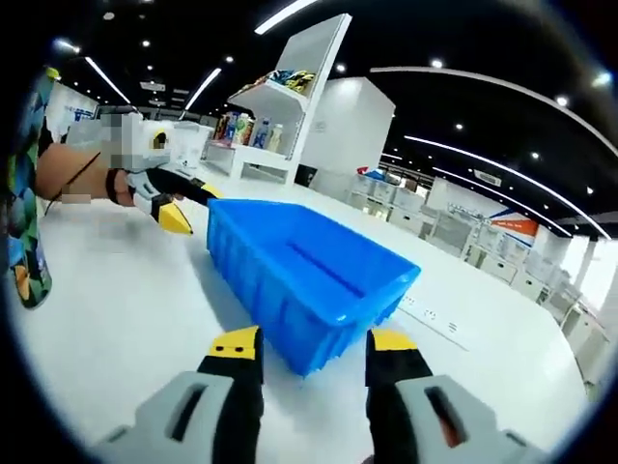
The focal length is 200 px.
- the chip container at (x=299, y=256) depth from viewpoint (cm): 32.8
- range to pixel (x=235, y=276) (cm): 19.0
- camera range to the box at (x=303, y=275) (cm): 27.8
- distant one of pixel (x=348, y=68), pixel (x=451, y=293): pixel (x=348, y=68)
